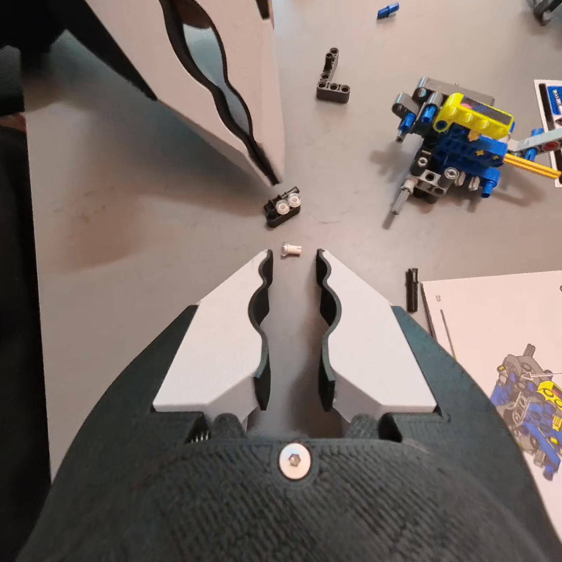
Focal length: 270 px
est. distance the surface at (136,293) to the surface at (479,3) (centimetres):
32.8
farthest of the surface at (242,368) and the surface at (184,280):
surface at (184,280)
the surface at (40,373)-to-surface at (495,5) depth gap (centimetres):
3.4
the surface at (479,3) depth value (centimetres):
19.3
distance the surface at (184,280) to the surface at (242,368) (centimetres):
10.1
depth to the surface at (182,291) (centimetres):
15.8
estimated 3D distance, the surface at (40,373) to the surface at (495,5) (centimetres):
40.1
